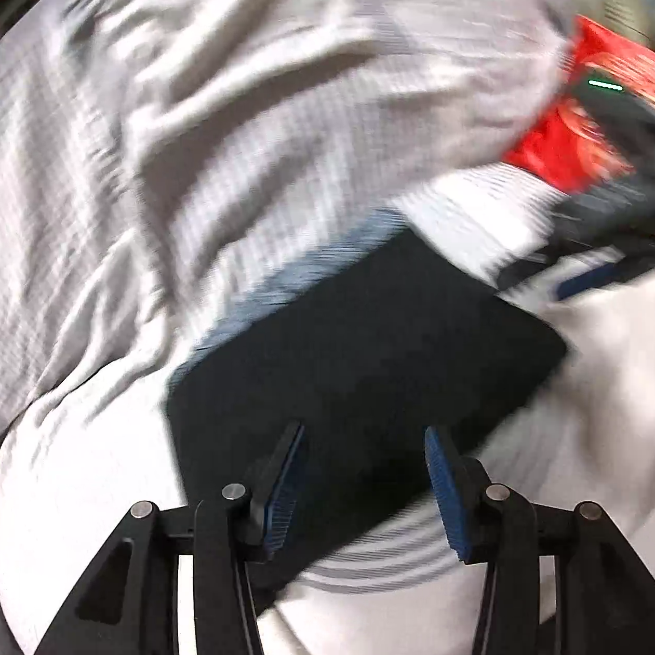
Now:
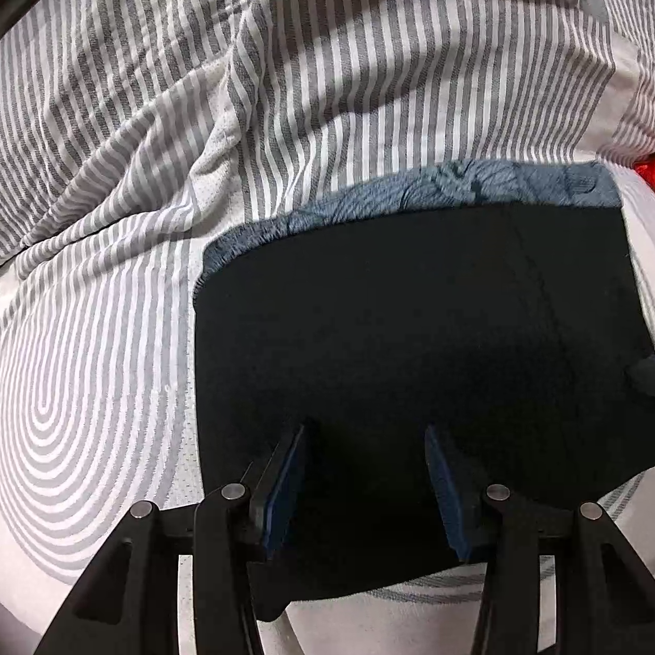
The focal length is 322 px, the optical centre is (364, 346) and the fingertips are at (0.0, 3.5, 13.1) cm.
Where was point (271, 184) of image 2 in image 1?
[195, 315]
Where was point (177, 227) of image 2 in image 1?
[145, 364]
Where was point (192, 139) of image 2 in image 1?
[133, 297]
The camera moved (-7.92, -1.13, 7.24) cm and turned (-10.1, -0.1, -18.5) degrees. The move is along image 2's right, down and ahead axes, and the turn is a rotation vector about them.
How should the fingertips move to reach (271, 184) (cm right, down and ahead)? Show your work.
In image 1: (195, 315)
Lens distortion: too large to triangulate
Depth by eye ~ 23.9 cm
Right of the camera ~ -7.9 cm
Down from the camera ~ -13.8 cm
Offset = (right, down, depth) - fingertips = (-7.9, -13.8, 23.9) - (0.0, 3.5, 13.1) = (-7.9, -17.3, 10.8) cm
Between the fingers? no
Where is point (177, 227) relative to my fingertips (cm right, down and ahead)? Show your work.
In image 1: (145, 364)
Lens distortion: too large to triangulate
Depth by eye ~ 22.6 cm
Right of the camera ~ -15.9 cm
Down from the camera ~ -10.1 cm
Offset = (right, down, depth) - fingertips = (-15.9, -10.1, 22.6) - (0.0, 3.5, 13.1) = (-15.9, -13.6, 9.5) cm
Between the fingers? no
